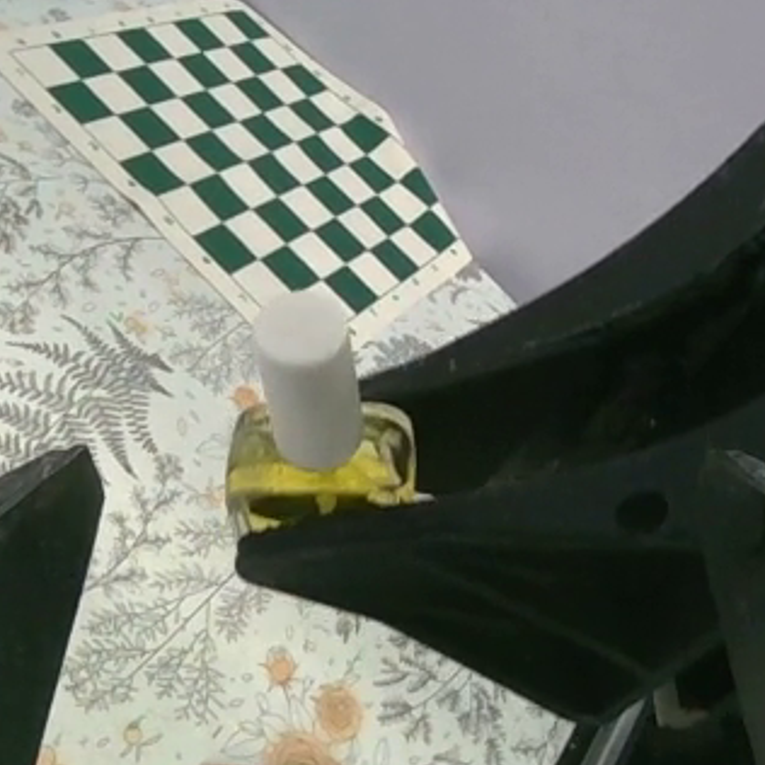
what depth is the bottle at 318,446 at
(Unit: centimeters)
Approximately 18 cm.

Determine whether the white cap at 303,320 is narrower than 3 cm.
Yes

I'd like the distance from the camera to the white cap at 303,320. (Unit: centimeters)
About 17 cm from the camera.

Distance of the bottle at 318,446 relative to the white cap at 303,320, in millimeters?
Close to 25 mm.

